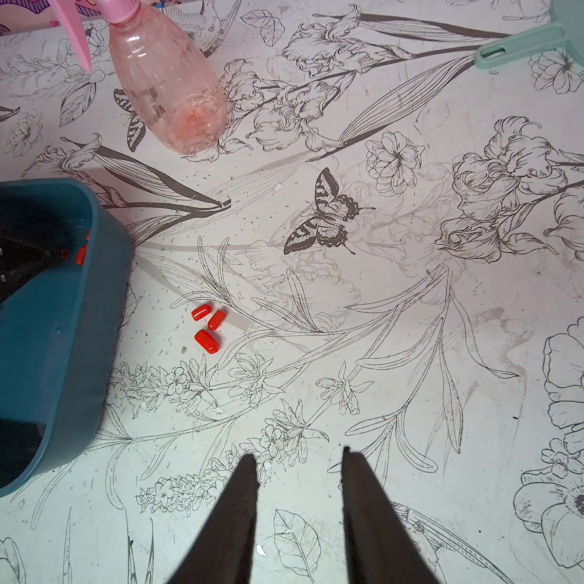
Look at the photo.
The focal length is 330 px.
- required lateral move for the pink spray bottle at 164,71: left
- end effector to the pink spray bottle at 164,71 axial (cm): 26.8
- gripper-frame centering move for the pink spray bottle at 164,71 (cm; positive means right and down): -12.0, -11.5
